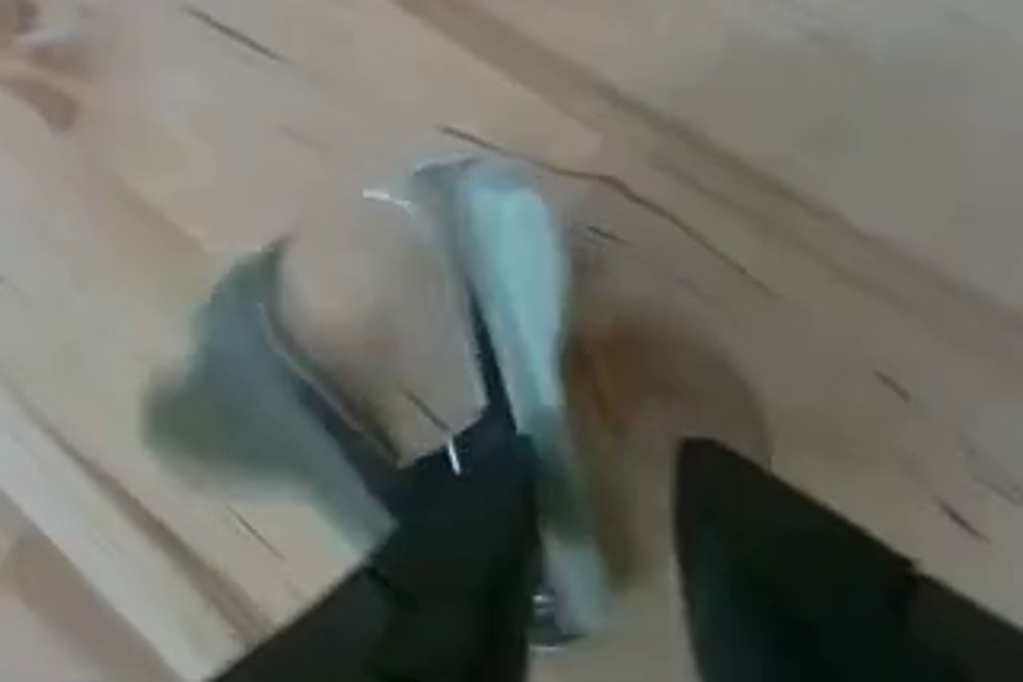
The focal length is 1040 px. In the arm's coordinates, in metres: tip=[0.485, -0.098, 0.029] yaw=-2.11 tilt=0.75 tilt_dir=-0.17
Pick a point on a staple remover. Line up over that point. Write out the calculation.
Staple remover: pixel (524, 317)
Where the gripper would land: (648, 524)
Offset right in the image: about -0.013 m
Offset up in the image: about 0.026 m
Image right, in the arm's axes = (cos(yaw), sin(yaw)) = (cos(-2.11), sin(-2.11)) = (-0.513, -0.858)
Image up, in the arm's axes = (-sin(yaw), cos(yaw)) = (0.858, -0.513)
Move = offset right * image right + offset up * image up = -0.013 * (-0.513, -0.858) + 0.026 * (0.858, -0.513) = (0.029, -0.002) m
Goal = tip + move = (0.485, -0.098) + (0.029, -0.002) = (0.514, -0.100) m
Distance to move = sqrt(0.029^2 + (-0.002)^2) = 0.029 m
Lined up before moving (within 0.02 m)? 0.029 >= 0.02, so no
